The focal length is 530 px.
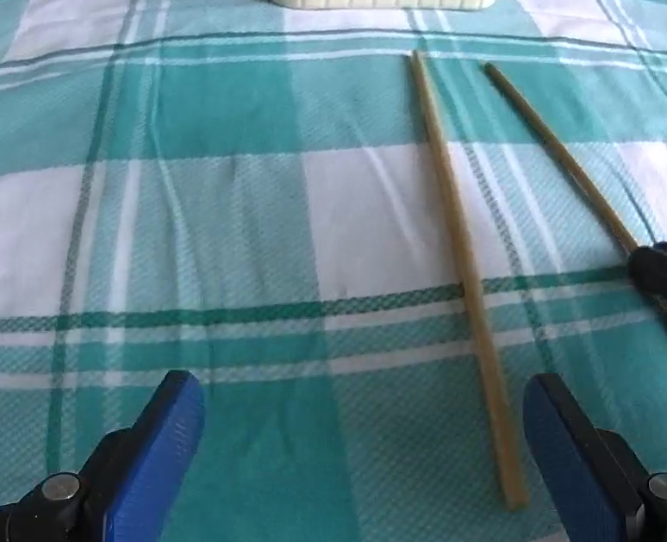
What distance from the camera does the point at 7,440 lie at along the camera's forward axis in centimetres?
15.4

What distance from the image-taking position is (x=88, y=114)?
0.239 metres

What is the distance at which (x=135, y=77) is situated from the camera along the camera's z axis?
0.255m

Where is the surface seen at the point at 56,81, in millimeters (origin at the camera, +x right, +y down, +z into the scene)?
(-154, -102, 252)

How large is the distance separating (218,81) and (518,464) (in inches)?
8.80

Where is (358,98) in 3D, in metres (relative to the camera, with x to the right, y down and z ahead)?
(0.012, -0.086, 0.258)

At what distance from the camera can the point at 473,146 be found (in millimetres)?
246

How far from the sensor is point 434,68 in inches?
10.92

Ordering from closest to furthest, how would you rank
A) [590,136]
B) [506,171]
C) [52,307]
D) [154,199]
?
1. [52,307]
2. [154,199]
3. [506,171]
4. [590,136]

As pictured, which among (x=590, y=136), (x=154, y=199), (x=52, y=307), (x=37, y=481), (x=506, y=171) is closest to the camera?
(x=37, y=481)

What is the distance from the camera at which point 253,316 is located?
0.190 meters

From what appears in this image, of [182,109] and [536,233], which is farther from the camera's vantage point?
[182,109]

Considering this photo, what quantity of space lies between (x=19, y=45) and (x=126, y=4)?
0.245 feet

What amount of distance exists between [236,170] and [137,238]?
5.3 cm

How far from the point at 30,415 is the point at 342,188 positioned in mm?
155

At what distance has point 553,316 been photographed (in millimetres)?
198

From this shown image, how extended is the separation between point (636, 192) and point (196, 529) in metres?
0.250

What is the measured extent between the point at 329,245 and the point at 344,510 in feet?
0.331

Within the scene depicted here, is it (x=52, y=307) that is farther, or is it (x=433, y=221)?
(x=433, y=221)

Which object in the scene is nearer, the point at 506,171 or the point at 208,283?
the point at 208,283

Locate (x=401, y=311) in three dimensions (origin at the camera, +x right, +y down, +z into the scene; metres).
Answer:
(0.025, 0.015, 0.195)

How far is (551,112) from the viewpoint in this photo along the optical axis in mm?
268

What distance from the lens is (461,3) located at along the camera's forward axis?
312 mm
